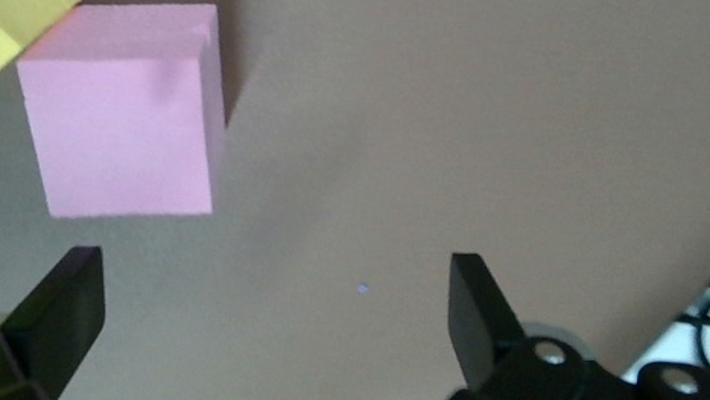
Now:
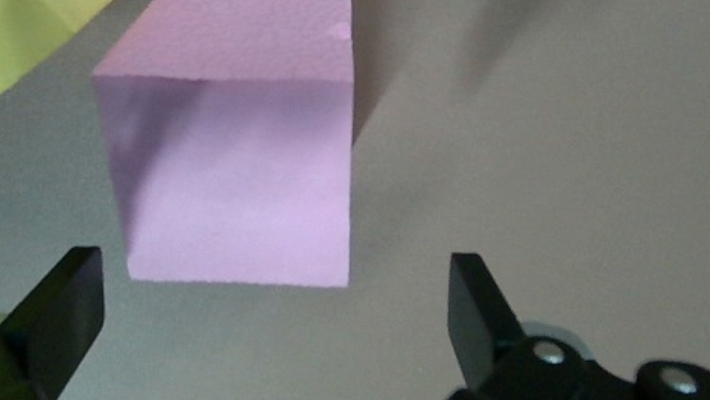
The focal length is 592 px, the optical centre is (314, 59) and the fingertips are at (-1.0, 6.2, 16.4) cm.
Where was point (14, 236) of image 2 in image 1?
out of view
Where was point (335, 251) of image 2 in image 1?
[199, 185]
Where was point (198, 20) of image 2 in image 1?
[99, 25]
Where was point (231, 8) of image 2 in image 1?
[125, 17]
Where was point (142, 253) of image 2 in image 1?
[58, 194]
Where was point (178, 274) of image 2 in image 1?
[86, 210]
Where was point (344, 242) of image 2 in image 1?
[206, 178]
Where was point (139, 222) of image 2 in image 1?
[55, 173]
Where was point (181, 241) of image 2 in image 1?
[86, 184]
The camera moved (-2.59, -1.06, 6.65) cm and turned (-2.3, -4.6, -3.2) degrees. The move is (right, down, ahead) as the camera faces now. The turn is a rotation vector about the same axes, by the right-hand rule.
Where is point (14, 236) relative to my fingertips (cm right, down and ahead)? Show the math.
In image 1: out of view, so can't triangulate
Depth ≈ 23.1 cm
Right of the camera ≈ -11.9 cm
Down from the camera ≈ 7.0 cm
From the fingertips = (right, down, depth) − fingertips = (-11.9, 7.0, 23.1) − (-1.0, 6.2, 16.4) = (-10.9, 0.8, 6.7) cm
Between the fingers? no
